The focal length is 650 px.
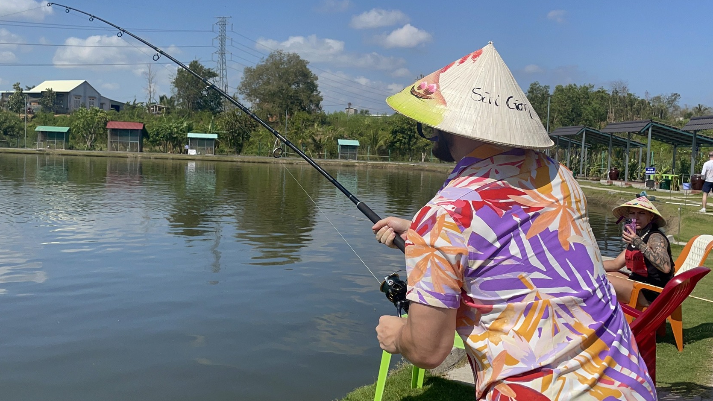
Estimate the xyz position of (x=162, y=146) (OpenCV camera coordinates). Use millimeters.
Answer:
(-22094, -6119, 73490)

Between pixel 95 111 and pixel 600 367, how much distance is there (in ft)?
257

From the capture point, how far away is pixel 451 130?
78.8 inches

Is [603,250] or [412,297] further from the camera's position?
[603,250]

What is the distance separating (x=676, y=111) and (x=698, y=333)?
77.3 m

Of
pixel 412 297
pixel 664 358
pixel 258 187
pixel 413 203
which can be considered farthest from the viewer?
pixel 258 187

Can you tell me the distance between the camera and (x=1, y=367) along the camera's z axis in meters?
6.41

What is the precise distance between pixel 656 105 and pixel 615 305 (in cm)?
8035

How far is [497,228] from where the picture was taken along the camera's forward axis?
5.99 ft

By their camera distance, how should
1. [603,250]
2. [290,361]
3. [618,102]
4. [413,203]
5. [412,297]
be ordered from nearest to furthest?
[412,297]
[290,361]
[603,250]
[413,203]
[618,102]

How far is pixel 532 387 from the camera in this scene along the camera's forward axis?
5.96ft

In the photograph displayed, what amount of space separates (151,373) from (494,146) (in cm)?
535

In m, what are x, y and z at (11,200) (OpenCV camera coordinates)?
(-10.88, -0.01, 20.29)

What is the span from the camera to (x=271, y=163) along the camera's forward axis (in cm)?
5970

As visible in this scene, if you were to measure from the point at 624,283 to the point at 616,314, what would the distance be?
4514 mm

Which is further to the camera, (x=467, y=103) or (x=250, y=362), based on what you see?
(x=250, y=362)

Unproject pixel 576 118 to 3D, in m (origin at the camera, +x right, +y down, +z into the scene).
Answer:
(24.72, -9.25, 74.27)

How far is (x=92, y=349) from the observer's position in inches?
274

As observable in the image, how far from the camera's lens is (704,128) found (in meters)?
25.2

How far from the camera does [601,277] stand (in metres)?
1.95

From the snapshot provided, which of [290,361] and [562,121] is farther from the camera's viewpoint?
[562,121]

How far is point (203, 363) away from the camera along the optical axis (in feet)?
22.0

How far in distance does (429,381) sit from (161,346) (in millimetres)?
3277
